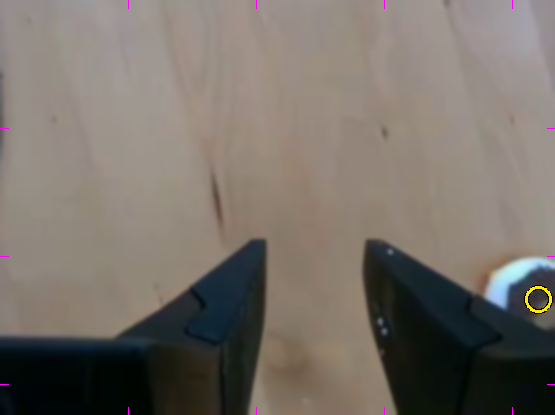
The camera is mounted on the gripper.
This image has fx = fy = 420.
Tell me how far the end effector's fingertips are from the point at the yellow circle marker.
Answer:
About 0.151 meters.
